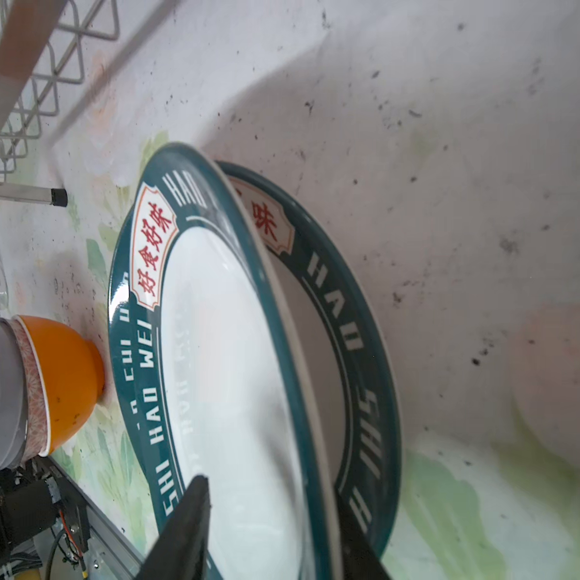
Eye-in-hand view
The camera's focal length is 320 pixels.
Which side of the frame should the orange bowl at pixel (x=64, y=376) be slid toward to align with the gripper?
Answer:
right
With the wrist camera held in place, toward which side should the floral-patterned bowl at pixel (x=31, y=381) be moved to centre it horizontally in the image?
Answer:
right
